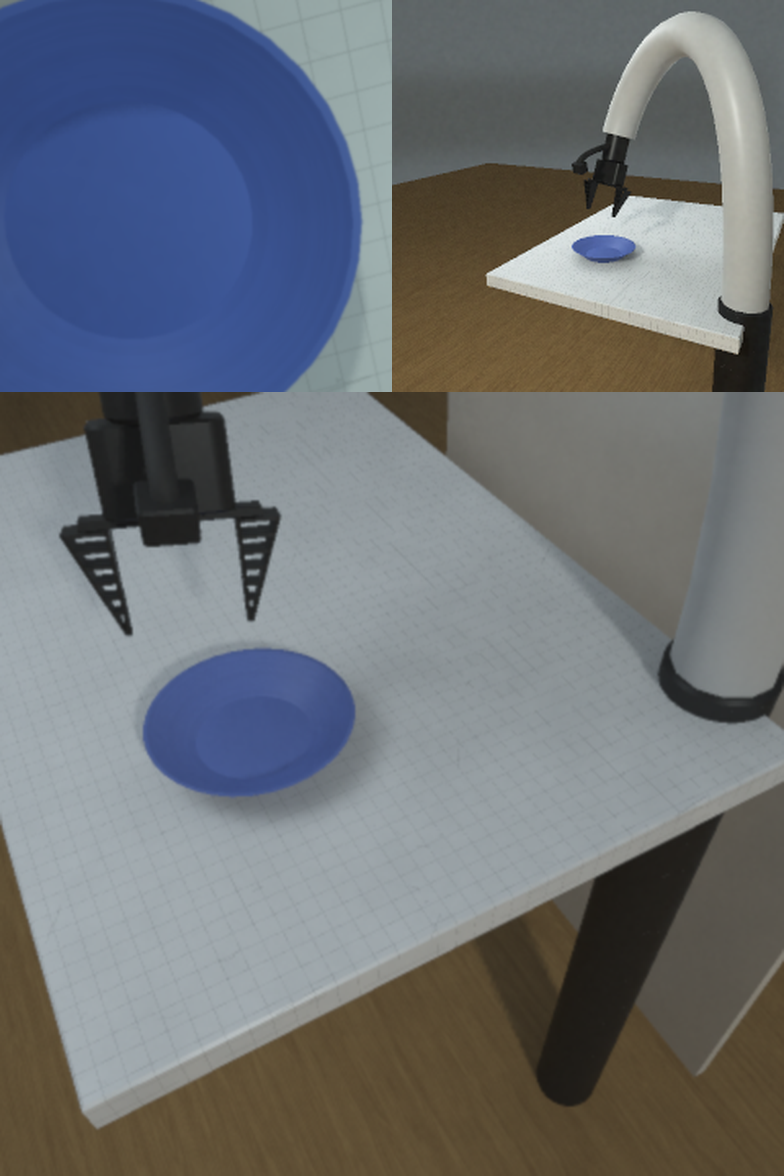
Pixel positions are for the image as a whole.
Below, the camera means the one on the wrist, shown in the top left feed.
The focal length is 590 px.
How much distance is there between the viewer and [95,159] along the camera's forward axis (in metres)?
0.20

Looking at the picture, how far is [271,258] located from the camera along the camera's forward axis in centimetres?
20.5

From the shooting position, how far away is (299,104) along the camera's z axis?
181 millimetres

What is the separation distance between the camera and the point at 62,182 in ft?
0.66

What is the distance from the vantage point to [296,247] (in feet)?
0.66

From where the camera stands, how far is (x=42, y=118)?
196 millimetres

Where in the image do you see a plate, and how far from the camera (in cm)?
[116,217], 20.5 cm
